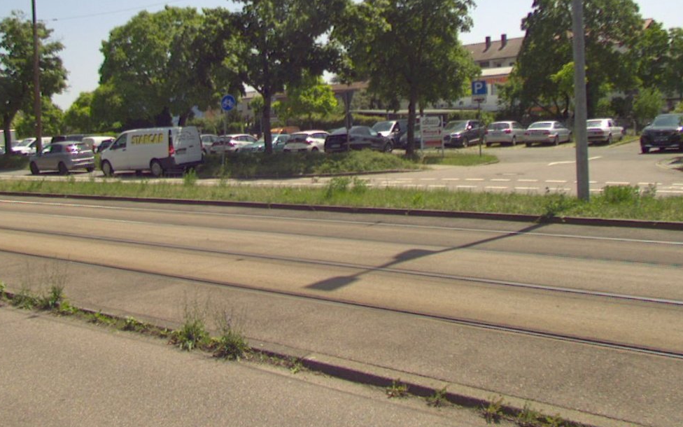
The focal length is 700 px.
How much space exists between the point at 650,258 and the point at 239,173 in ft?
60.9

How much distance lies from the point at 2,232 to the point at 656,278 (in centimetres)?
1031

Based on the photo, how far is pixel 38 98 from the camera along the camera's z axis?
36398mm

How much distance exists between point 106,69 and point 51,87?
2839 centimetres

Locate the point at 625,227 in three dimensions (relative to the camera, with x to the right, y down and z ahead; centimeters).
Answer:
(376, 16, 1013)

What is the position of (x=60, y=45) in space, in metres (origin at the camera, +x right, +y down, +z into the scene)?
(-15.87, -9.16, 37.16)

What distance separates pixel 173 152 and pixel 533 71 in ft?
113

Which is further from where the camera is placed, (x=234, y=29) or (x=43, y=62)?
(x=43, y=62)

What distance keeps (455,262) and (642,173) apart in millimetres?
14719

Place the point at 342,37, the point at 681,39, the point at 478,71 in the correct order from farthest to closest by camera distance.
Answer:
the point at 681,39 > the point at 478,71 > the point at 342,37

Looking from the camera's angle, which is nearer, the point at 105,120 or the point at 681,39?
the point at 105,120

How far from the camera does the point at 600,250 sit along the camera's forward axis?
876 cm

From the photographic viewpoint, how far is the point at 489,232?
34.3 feet

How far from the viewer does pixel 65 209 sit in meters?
16.1

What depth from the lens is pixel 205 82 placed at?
29514 millimetres

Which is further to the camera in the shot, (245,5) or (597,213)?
(245,5)

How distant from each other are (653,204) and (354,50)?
2082cm

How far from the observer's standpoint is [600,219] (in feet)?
34.1

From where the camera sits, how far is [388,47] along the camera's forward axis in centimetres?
2936

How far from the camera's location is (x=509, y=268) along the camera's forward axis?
7.79m

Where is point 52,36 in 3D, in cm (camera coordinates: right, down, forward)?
(-1814, -1074, 4126)

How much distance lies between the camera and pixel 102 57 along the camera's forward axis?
215 feet

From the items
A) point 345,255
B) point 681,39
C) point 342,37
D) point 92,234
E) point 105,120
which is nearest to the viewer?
point 345,255
